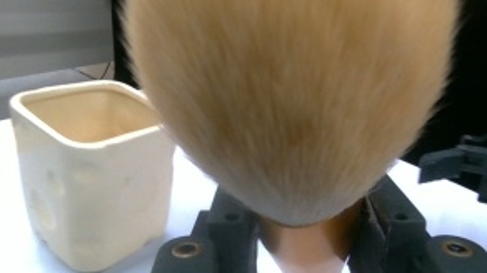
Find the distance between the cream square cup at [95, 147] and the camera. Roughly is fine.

About 20 cm

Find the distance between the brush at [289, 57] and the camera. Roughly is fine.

About 5 cm

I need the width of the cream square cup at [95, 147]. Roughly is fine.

About 9 cm

